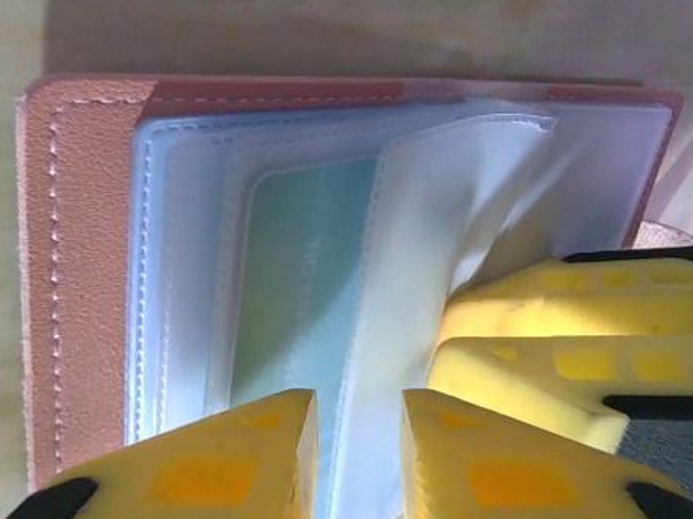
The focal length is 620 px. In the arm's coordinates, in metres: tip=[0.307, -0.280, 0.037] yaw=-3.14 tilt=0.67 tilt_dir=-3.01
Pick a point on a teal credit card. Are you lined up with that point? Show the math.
Teal credit card: at (297, 267)
Going straight down, the gripper lands at: (303, 330)
Error right in the picture ≈ -0.001 m
Error up in the picture ≈ 0.013 m
Picture right, in the arm's axes = (cos(yaw), sin(yaw)) = (cos(-3.14), sin(-3.14)) = (-1.000, -0.002)
Picture up, in the arm's axes = (-sin(yaw), cos(yaw)) = (0.002, -1.000)
Move = error right × picture right + error up × picture up = -0.001 × (-1.000, -0.002) + 0.013 × (0.002, -1.000) = (0.001, -0.013) m
New position = tip + move = (0.307, -0.280) + (0.001, -0.013) = (0.308, -0.293) m
Length of the move = √(0.001² + (-0.013)²) = 0.013 m
Lined up (within 0.02 m)? 0.013 < 0.02, so yes
